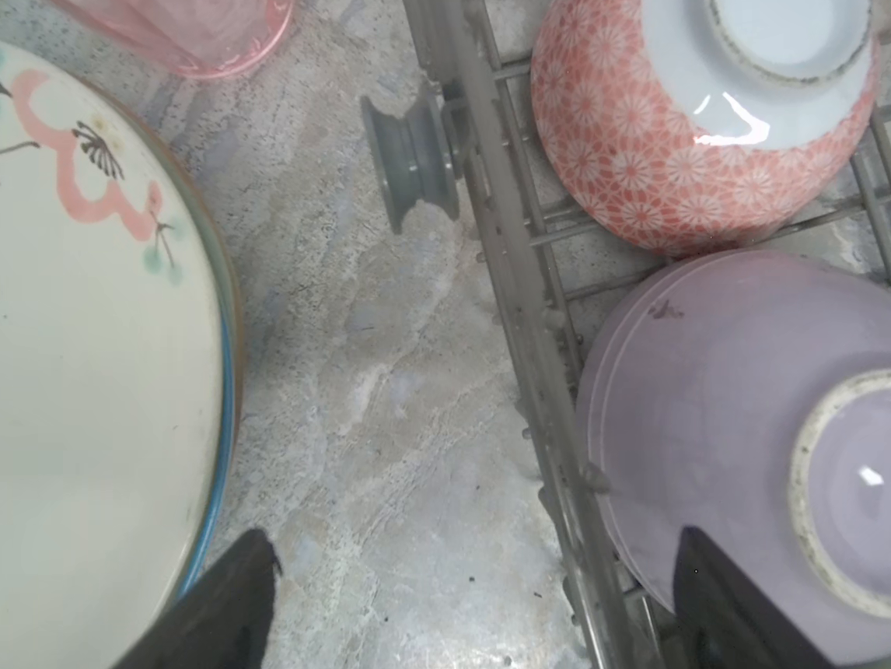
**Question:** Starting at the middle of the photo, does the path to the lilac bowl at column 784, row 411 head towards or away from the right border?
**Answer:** towards

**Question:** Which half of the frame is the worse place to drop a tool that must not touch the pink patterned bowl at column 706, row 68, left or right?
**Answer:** right

